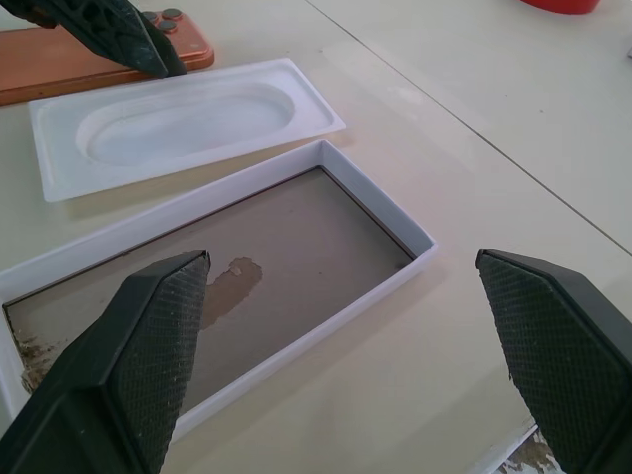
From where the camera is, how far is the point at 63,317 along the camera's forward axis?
0.580 feet

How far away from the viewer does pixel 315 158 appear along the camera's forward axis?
0.823ft

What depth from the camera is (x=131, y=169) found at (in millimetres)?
235

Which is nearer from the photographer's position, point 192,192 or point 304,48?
point 192,192

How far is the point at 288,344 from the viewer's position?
181mm

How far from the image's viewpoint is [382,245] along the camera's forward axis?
0.734 feet

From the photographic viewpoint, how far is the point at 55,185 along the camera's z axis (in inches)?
8.61

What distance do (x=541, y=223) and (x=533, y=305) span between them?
0.203m

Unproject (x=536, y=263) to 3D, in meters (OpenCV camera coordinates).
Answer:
(0.046, 0.006, 0.082)

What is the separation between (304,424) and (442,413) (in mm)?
61

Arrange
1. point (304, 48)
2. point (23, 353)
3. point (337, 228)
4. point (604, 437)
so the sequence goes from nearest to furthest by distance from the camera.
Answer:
point (604, 437) < point (23, 353) < point (337, 228) < point (304, 48)

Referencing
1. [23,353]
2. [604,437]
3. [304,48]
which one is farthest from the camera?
[304,48]

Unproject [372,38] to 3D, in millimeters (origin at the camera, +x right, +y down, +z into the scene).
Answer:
(56, -197, 389)

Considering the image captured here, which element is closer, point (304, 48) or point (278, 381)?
point (278, 381)

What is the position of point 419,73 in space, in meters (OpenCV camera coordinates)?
(0.093, -0.147, 0.354)

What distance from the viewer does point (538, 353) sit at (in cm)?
7.7

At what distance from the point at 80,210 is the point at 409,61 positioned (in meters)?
0.305

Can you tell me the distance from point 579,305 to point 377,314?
0.431 feet

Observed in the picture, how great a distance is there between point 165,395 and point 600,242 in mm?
274

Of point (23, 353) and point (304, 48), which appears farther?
point (304, 48)

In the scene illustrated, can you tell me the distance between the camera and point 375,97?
0.322m

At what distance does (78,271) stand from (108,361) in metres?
0.159

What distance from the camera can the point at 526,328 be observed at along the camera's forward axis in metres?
0.081
